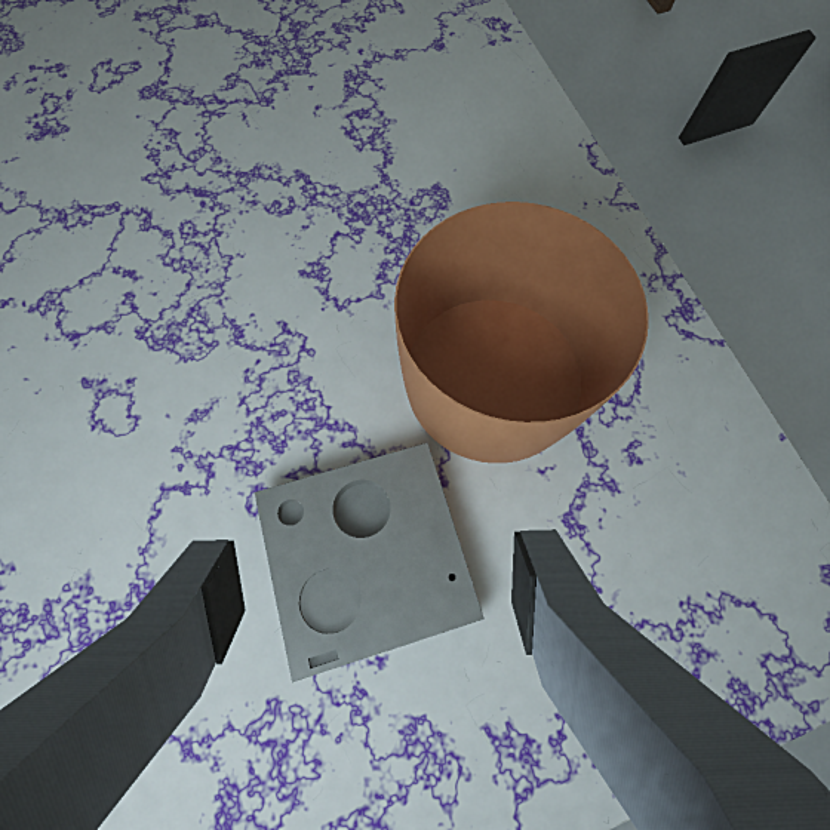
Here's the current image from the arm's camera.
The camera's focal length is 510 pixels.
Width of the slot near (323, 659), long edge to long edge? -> 8mm
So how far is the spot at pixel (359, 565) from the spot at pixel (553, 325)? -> 312mm
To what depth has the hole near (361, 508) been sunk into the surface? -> 19mm
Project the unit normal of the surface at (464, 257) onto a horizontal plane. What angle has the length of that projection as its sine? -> 88°
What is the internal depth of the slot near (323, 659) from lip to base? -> 6mm
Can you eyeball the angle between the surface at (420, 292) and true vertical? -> 3°
